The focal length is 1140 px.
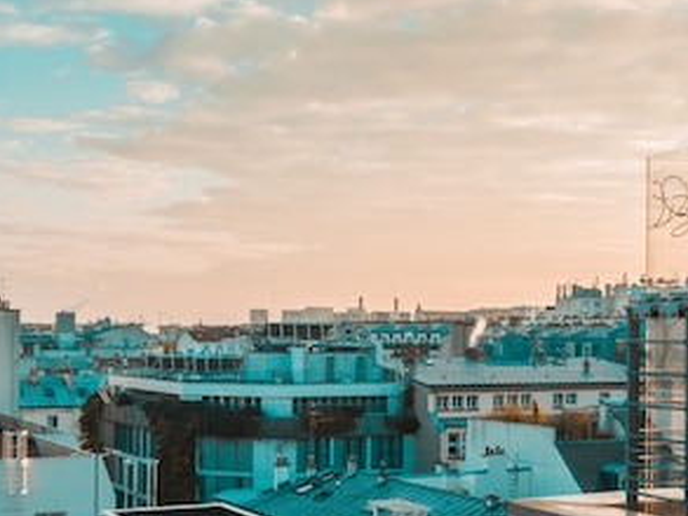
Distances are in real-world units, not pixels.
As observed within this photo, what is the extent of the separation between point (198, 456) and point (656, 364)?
158 feet

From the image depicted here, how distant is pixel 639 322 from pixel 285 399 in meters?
46.7

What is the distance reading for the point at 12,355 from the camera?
43803 millimetres

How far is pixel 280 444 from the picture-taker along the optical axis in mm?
50032

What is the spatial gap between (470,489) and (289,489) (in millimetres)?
6712

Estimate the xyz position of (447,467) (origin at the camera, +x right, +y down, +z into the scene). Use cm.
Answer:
(406, 831, 4524)

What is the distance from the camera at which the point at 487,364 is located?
54.8 metres

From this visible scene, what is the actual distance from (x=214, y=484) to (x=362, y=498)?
1990 cm

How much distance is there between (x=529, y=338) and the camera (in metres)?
77.0

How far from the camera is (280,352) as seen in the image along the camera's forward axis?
5685 cm

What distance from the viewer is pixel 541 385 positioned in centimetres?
5191

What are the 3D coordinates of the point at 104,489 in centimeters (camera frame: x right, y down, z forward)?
(-517, 500, 2408)

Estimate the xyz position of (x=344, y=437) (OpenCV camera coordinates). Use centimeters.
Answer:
(0, 803, 5082)

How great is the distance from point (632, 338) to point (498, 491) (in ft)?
92.7

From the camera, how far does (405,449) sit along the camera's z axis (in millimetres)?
51689

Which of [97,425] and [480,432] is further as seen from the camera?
[97,425]

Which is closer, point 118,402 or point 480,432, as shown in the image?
point 480,432

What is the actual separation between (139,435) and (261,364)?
6690 millimetres

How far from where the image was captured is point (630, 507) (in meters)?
4.39

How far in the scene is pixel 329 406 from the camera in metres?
50.8
